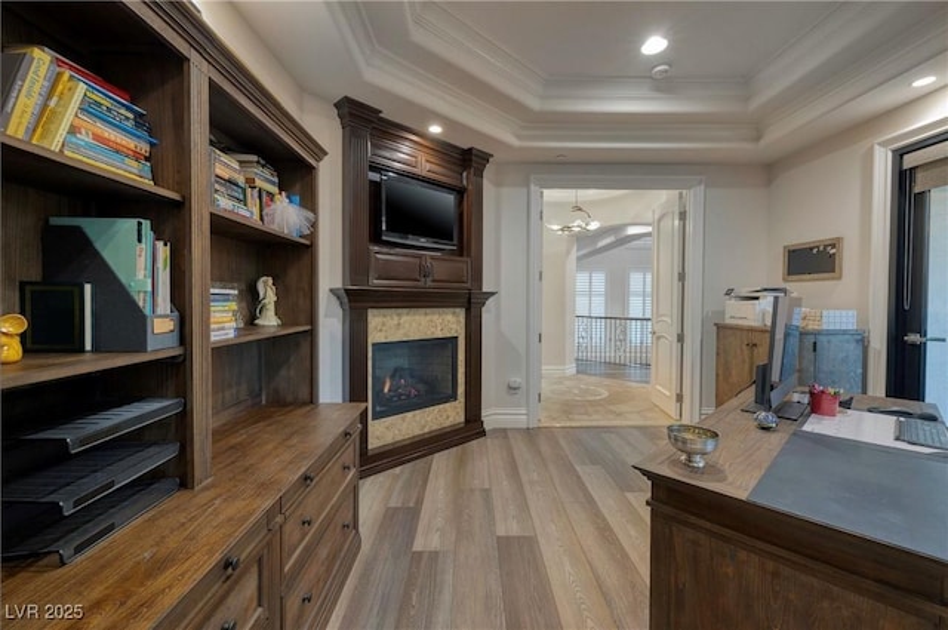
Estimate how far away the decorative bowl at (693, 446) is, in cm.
113.1
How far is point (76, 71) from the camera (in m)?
0.924
